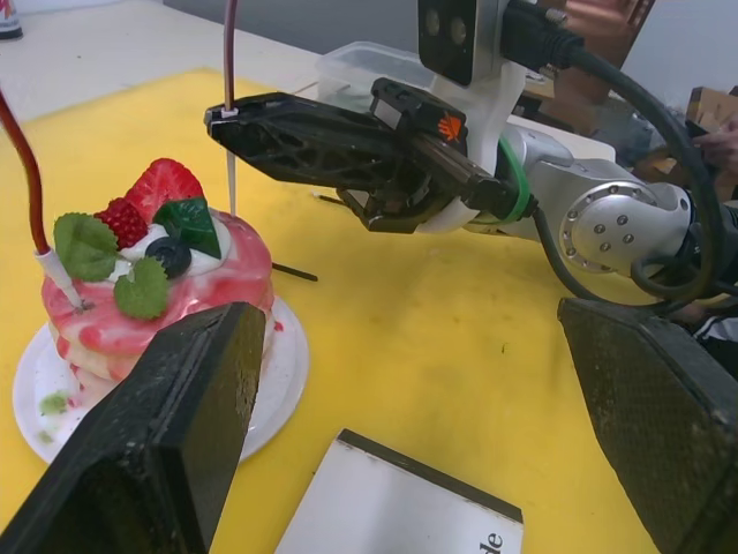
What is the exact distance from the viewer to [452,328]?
0.264 m

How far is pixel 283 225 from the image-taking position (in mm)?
309

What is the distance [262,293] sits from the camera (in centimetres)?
17.8

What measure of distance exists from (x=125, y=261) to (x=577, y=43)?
16.4cm

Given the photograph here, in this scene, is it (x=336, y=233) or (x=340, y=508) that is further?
(x=336, y=233)

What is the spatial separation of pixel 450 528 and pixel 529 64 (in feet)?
0.569

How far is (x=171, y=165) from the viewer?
0.180 m

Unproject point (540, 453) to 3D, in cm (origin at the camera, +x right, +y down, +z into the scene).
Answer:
(8.1, 8.4, 21.0)

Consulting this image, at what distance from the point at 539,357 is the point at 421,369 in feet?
0.239

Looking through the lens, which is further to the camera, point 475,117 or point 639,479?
point 475,117

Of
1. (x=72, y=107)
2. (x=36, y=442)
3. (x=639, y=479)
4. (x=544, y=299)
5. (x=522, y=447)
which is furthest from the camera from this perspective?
(x=72, y=107)

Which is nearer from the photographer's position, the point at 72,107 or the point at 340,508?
the point at 340,508

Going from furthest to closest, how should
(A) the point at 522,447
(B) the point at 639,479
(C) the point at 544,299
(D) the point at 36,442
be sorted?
(C) the point at 544,299 → (A) the point at 522,447 → (D) the point at 36,442 → (B) the point at 639,479

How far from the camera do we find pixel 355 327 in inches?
9.90

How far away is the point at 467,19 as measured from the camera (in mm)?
161

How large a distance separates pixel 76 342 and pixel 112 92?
0.369 meters

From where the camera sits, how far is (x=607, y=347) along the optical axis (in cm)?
8.2

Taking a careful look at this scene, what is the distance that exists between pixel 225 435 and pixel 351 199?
0.144 m

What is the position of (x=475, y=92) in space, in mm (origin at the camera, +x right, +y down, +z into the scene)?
(43, -71, 179)

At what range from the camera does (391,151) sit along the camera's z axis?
0.582ft

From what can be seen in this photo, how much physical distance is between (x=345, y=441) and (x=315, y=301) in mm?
90

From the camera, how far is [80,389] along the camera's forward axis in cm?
16.6

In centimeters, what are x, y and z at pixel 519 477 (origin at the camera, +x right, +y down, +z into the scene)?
(6.8, 9.1, 20.0)
